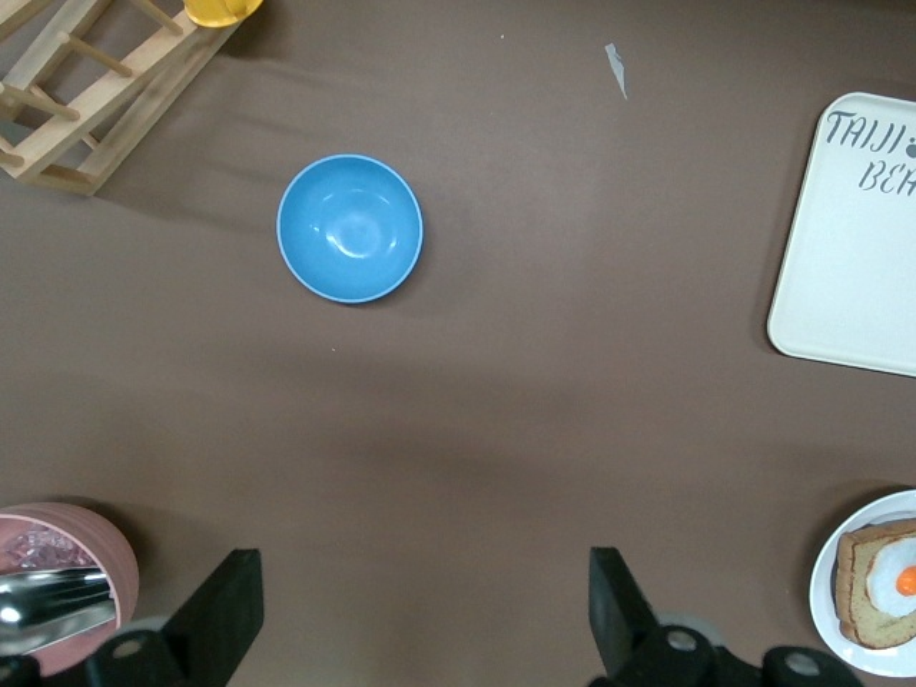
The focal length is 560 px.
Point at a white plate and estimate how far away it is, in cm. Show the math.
Location: (845, 301)
Endpoints: (842, 98), (842, 364)
Apparent size = 364 − 98 = 266 px
True size ≈ 27.0 cm
Depth = focal length × true size ÷ apparent size = 560 × 27.0 ÷ 266 = 56.8 cm
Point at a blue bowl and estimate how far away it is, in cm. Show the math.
Location: (348, 218)
Endpoints: (350, 155), (350, 302)
Apparent size = 302 − 155 = 147 px
True size ≈ 13.7 cm
Depth = focal length × true size ÷ apparent size = 560 × 13.7 ÷ 147 = 52.2 cm
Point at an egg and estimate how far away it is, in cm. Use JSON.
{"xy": [892, 576], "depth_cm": 59.0}
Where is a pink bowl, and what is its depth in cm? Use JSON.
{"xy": [78, 523], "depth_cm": 54.1}
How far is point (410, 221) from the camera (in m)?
0.531
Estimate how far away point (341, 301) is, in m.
0.529
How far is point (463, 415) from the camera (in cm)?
59.5
